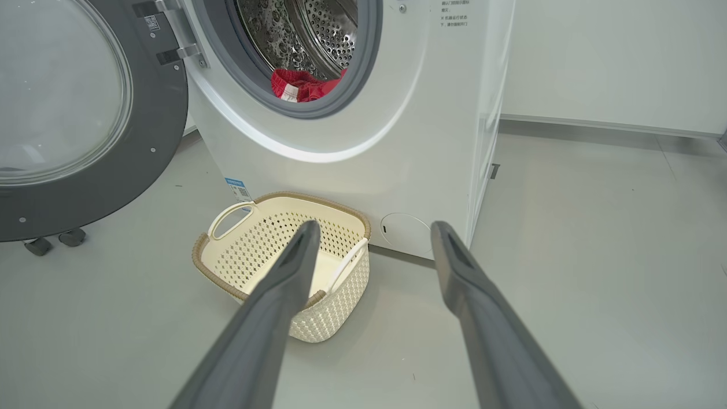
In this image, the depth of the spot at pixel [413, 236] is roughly 22in.
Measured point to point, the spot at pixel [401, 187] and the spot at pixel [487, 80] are 8in apart.
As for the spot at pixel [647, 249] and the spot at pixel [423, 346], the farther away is the spot at pixel [647, 249].
